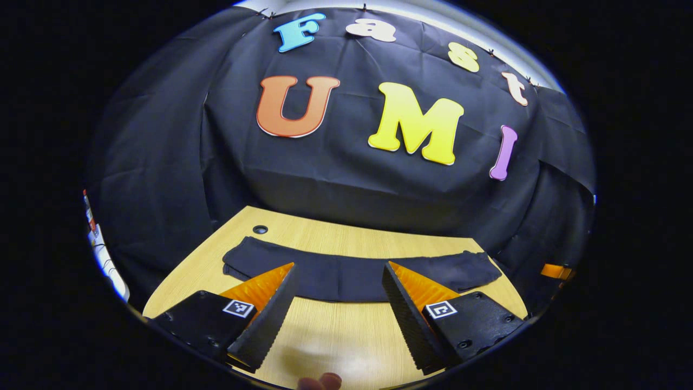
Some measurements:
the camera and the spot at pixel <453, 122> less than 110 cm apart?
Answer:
Yes
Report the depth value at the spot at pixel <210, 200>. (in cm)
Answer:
61.6
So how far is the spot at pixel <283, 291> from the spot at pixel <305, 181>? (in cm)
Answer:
53.1
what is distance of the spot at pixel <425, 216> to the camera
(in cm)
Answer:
64.7
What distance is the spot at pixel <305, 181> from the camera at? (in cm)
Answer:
60.1
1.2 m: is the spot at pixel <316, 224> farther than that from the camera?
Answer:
No
